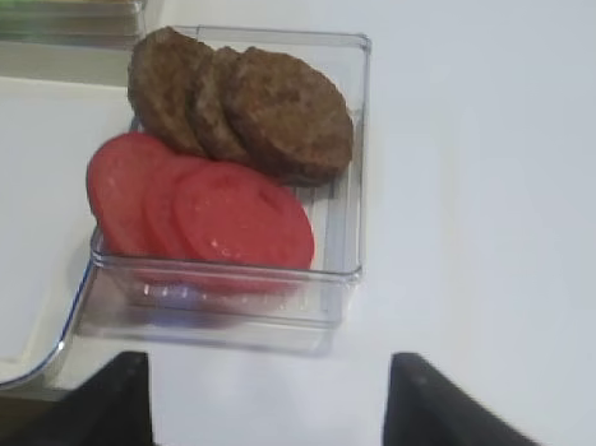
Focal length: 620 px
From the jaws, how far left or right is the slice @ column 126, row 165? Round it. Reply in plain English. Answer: My estimate is 7 cm to the left.
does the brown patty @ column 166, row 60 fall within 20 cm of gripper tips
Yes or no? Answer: no
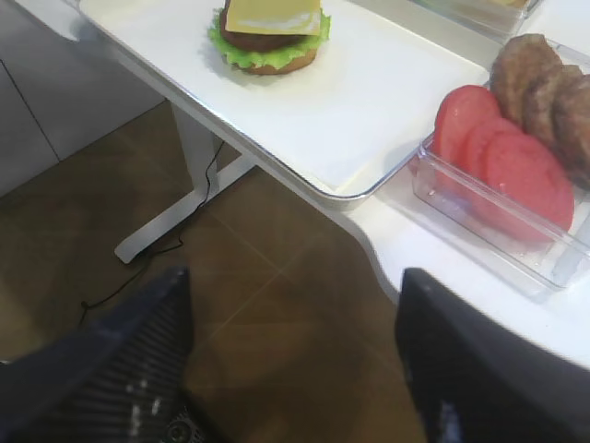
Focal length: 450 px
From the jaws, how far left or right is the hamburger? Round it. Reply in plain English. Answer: My estimate is 3 cm to the left.
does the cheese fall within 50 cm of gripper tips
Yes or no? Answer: yes
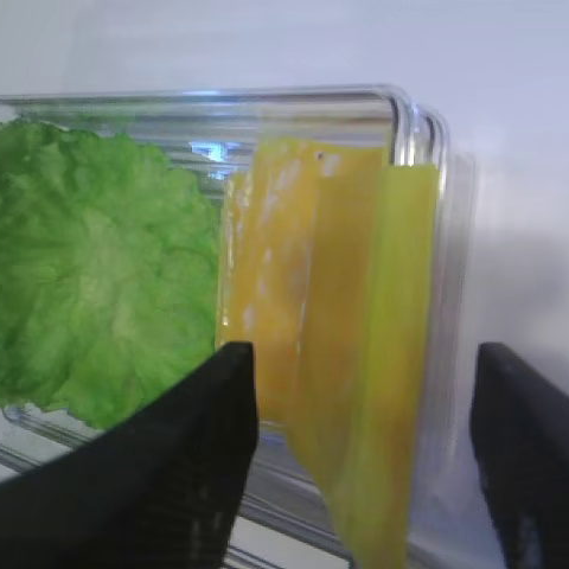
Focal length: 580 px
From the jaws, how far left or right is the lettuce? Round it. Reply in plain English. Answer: My estimate is 11 cm to the left.
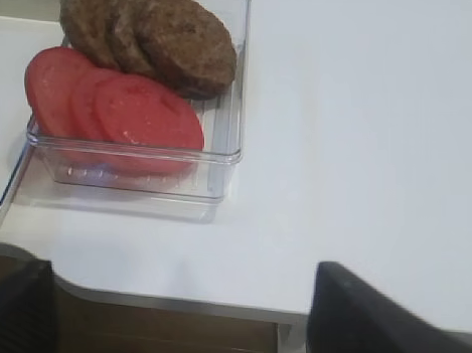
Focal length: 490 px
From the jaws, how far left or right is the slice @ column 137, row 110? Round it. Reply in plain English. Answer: My estimate is 3 cm to the left.
